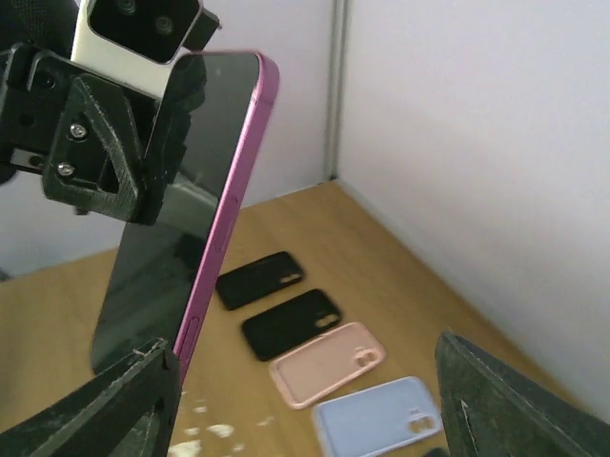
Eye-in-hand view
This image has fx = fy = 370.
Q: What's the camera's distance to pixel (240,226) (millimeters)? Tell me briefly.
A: The scene depth at pixel (240,226) is 766 mm.
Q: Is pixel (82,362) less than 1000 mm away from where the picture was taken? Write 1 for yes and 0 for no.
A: 1
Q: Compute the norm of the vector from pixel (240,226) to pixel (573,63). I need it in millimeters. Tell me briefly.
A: Going straight from pixel (240,226) to pixel (573,63) covers 587 mm.
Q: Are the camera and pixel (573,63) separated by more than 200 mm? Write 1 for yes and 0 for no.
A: 1
